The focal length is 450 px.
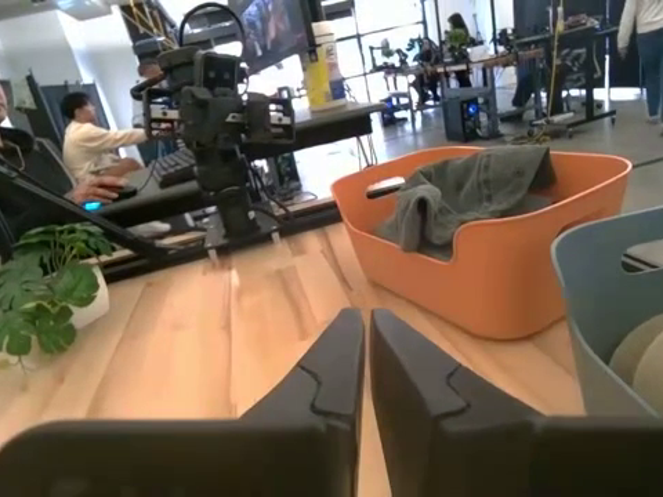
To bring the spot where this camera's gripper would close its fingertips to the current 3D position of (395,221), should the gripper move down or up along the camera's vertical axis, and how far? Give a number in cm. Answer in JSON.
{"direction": "up", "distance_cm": 4.5}

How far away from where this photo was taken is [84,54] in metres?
4.706

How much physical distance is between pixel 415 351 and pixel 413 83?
18.333 ft

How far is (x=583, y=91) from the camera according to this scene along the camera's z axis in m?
4.710

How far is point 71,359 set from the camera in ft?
1.676

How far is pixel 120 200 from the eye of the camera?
105.2 centimetres

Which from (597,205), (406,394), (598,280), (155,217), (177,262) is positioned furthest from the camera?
(155,217)

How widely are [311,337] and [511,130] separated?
5.100 metres

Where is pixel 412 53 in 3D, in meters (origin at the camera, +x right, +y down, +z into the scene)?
(0.910, -2.201, 5.054)

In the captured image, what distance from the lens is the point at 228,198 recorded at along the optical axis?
727 millimetres

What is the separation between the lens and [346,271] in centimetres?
58.1

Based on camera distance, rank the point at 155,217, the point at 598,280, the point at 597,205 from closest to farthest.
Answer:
the point at 598,280
the point at 597,205
the point at 155,217

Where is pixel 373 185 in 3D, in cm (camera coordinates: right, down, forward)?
(5.4, -8.1, 58.1)

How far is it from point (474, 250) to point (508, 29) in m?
5.320

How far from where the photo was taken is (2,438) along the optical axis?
1.306 ft

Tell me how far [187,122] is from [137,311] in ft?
0.862

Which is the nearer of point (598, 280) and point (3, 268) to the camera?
point (598, 280)

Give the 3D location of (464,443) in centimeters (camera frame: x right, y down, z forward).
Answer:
(1.6, 2.3, 5.3)

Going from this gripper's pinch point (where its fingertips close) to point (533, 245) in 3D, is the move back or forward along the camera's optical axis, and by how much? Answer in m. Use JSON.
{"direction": "forward", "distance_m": 0.228}

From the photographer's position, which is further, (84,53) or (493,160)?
(84,53)

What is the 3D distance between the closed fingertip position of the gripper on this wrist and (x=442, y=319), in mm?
342

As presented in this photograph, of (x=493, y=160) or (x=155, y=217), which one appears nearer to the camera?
(x=493, y=160)

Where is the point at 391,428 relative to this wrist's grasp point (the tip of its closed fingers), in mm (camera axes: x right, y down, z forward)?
(2, 14, -27)

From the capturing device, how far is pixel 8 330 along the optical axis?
48.2 centimetres

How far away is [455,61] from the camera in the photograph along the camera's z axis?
5.013m

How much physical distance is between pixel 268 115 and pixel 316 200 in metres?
0.353

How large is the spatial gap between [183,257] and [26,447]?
0.739m
